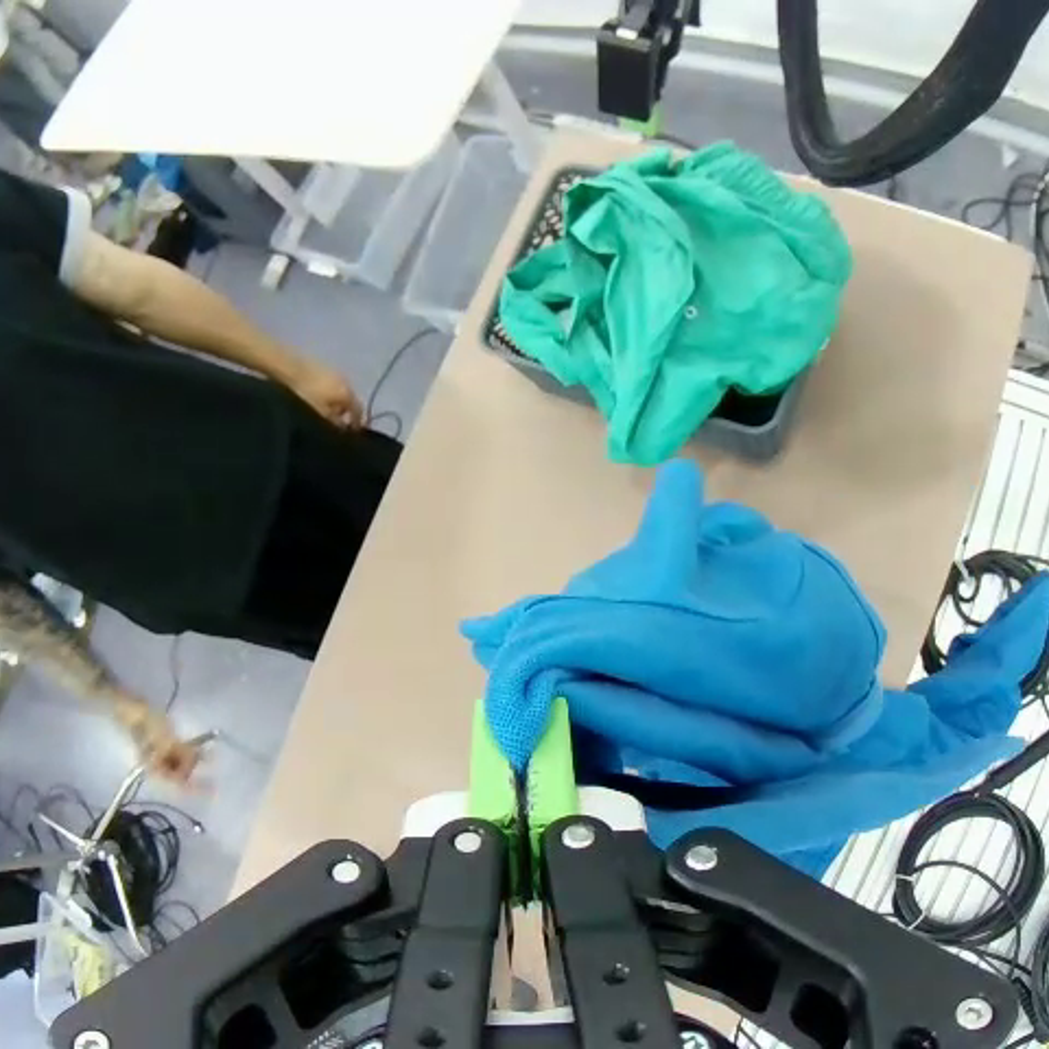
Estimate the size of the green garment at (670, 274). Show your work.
Real span: about 22.4 cm
Edge pixels: (591, 180), (770, 392)
Span in pixels = sqrt((770 - 591)^2 + (392 - 180)^2) = 277 px
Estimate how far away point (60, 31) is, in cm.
221.3
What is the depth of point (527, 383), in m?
0.863
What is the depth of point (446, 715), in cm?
81.8
